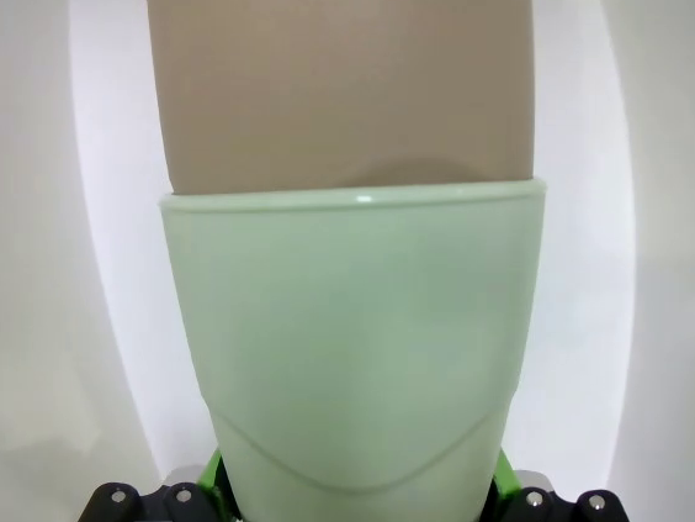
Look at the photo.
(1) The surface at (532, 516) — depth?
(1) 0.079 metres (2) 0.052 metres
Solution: 1
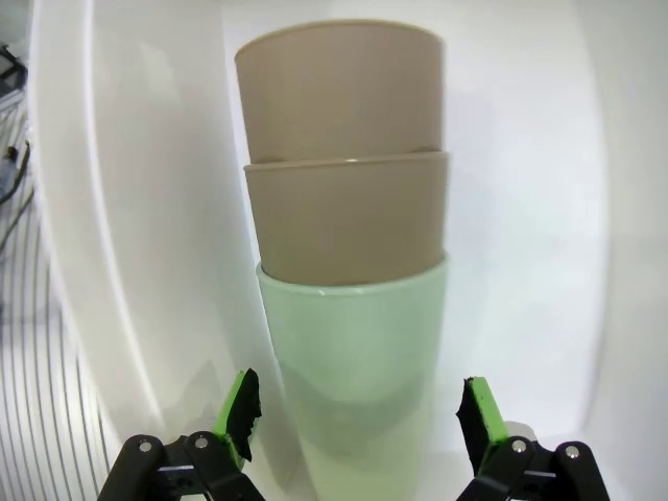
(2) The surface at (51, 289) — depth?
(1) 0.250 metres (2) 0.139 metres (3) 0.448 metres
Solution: 3
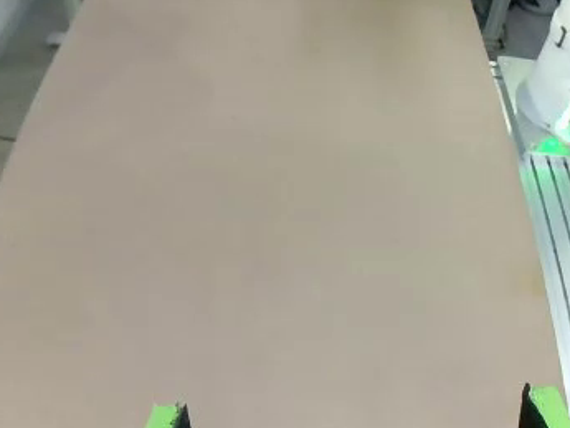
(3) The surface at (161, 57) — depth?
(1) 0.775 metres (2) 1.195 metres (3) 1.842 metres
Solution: 1
